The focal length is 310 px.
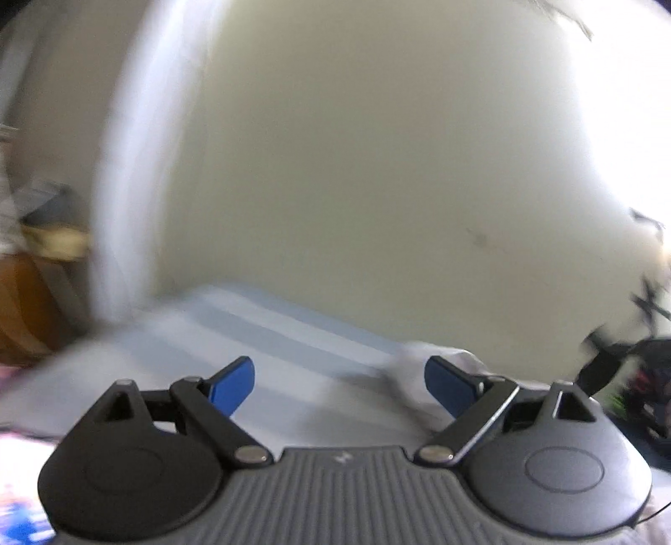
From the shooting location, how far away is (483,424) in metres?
0.068

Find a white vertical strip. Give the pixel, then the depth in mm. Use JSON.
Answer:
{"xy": [125, 189], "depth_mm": 381}

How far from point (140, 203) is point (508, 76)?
0.645 m

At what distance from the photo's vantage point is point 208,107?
16.71 inches

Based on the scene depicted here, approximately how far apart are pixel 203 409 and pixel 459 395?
0.084 m

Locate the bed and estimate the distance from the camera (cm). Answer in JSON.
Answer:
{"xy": [260, 335], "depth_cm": 39.0}

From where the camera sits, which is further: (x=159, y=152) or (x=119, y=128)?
(x=159, y=152)

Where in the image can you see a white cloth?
(424, 360)

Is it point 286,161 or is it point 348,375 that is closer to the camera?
point 348,375

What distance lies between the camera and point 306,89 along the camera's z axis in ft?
1.350

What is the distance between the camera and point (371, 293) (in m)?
0.521

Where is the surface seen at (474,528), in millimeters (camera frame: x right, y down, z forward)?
(23, 42, 38)

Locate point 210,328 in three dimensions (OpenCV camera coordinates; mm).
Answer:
(-165, 51, 360)

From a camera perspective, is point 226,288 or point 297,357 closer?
point 297,357

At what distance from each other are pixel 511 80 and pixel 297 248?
0.469 metres

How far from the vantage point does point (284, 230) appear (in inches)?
19.79

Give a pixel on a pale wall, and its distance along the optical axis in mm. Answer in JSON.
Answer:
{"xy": [377, 167], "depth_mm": 455}

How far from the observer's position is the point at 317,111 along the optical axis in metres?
0.425

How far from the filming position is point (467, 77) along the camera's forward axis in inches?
15.15

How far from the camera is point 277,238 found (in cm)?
50.8

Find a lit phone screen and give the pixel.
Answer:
[21,524]

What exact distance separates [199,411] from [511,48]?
614mm
